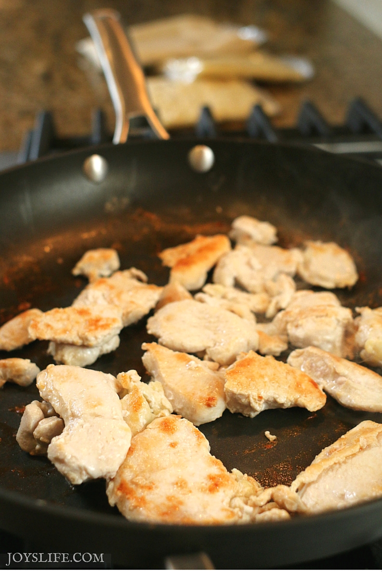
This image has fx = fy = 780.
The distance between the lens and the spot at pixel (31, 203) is 61.8 cm.
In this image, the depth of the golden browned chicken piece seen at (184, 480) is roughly 43.0 cm.
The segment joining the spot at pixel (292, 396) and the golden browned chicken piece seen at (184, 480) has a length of 9.1 cm.
